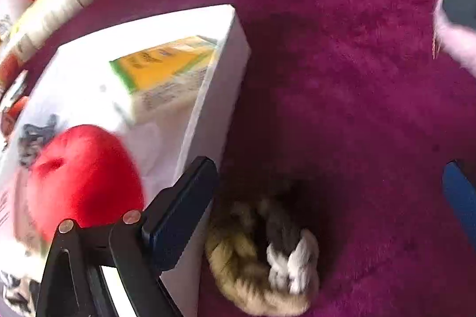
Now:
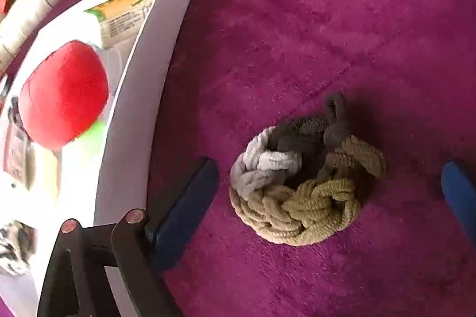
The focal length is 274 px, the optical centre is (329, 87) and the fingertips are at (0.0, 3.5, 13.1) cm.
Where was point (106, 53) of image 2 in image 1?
[140, 131]
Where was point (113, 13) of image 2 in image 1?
[149, 83]
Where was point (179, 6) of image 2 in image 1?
[235, 77]
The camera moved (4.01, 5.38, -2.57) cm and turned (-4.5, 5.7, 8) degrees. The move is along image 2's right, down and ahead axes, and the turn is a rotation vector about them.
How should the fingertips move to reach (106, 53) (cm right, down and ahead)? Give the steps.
In image 1: (140, 131)
Lens distortion: too large to triangulate
Depth ≈ 14.2 cm
Right of the camera ≈ -15.4 cm
Down from the camera ≈ -2.3 cm
Offset = (right, down, depth) - fingertips = (-15.4, -2.3, 14.2) - (0.0, 3.5, 13.1) = (-15.4, -5.8, 1.1) cm
Is that point where the fingertips would close? no
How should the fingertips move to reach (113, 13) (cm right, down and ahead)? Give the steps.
In image 1: (149, 83)
Lens distortion: too large to triangulate
Depth ≈ 14.0 cm
Right of the camera ≈ -14.9 cm
Down from the camera ≈ -5.1 cm
Offset = (right, down, depth) - fingertips = (-14.9, -5.1, 14.0) - (0.0, 3.5, 13.1) = (-14.9, -8.6, 0.9) cm
Is that point where the fingertips would close? no
